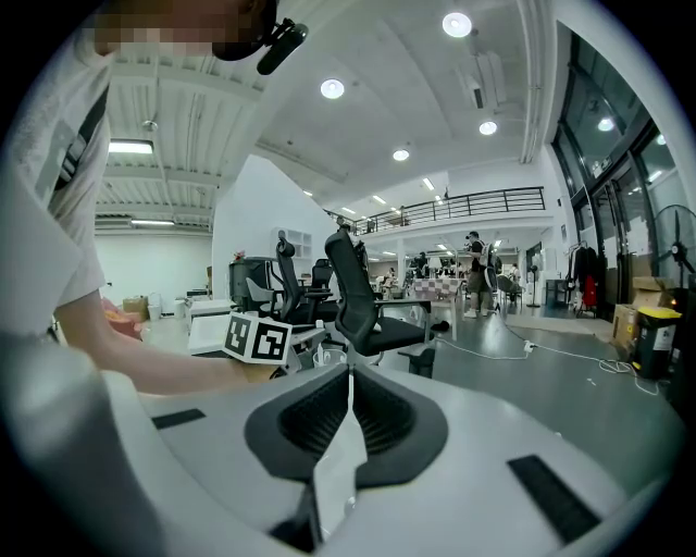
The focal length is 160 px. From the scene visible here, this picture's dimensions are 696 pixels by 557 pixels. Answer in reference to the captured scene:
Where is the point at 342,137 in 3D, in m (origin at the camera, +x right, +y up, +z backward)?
(-0.318, 5.098, -4.714)

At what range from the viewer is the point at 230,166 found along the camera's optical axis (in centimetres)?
177.0

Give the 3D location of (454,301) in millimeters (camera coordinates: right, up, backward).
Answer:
(1245, -241, -1797)

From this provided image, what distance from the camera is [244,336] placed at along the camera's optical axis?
0.664 feet

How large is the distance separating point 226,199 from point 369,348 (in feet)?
9.645

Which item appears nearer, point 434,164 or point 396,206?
point 434,164

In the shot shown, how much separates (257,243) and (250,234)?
22.5 cm

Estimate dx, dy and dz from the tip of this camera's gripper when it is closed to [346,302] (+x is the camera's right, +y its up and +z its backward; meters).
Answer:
(-0.026, -0.097, -1.057)

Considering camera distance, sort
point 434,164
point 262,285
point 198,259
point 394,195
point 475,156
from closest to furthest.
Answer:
point 262,285 → point 198,259 → point 475,156 → point 434,164 → point 394,195

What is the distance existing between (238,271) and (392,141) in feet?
21.284

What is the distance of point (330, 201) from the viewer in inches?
343.82

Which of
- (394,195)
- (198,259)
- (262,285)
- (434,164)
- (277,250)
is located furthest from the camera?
(394,195)

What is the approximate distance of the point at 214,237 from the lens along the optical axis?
2.024 meters

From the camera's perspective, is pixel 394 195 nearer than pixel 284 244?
No

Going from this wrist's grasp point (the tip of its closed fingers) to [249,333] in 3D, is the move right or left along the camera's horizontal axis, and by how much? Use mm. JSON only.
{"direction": "left", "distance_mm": 134}

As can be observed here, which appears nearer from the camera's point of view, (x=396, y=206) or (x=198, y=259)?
(x=198, y=259)

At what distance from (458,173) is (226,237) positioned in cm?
739.7

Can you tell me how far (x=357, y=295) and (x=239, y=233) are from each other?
10.138ft

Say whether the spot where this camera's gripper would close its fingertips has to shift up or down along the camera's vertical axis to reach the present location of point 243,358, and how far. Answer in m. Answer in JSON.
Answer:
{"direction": "down", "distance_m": 0.052}

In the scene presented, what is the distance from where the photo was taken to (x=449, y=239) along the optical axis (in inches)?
237.35

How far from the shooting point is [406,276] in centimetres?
646.0

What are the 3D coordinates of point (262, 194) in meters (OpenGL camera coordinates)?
(-1.939, 1.928, -3.113)

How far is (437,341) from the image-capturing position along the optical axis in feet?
6.169

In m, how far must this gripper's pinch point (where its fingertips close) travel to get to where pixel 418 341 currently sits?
0.896

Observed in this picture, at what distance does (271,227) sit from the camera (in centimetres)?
335.6

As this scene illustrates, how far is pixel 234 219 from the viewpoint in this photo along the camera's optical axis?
2.228 m

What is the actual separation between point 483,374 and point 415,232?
5.764 meters
